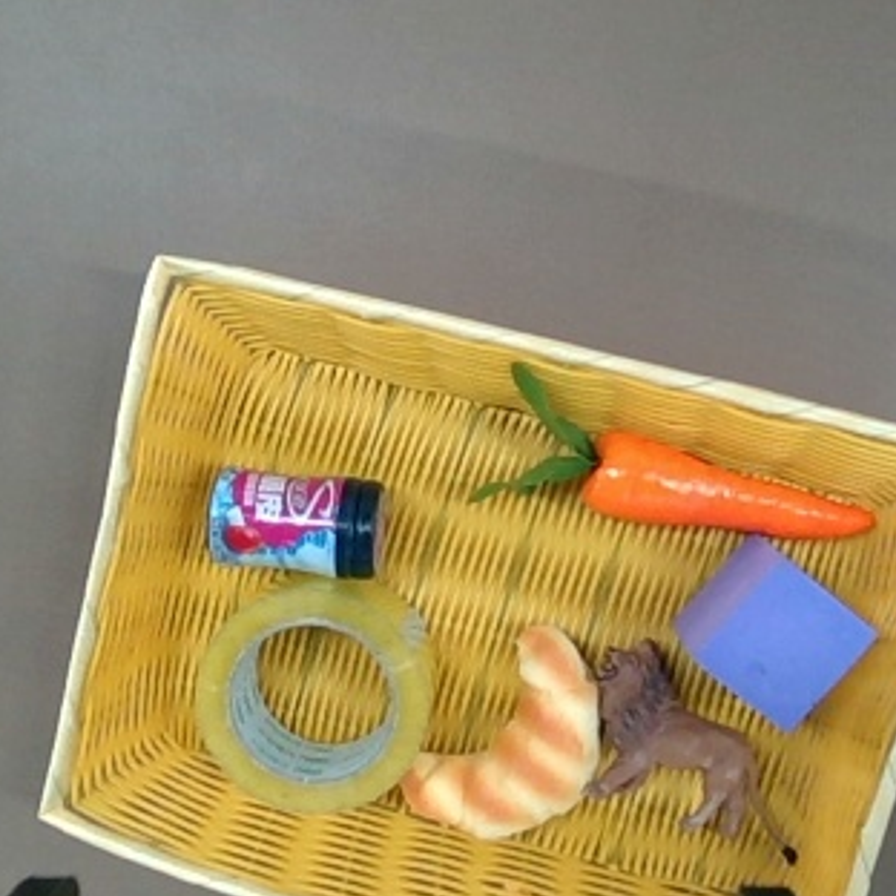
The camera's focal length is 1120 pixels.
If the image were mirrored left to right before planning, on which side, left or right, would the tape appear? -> right
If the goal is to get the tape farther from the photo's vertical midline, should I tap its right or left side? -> right
